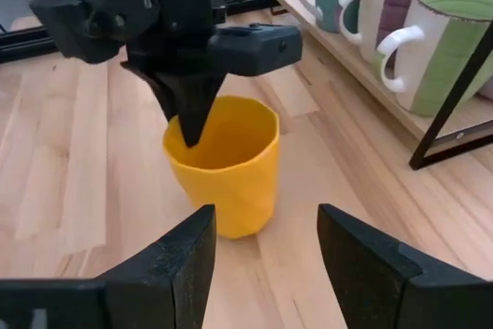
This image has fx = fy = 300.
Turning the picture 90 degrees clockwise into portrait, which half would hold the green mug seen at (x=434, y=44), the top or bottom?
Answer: Bottom
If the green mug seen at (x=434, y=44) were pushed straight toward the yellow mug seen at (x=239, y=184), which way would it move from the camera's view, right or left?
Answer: Left
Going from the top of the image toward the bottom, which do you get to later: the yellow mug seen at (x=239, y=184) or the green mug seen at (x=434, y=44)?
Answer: The yellow mug
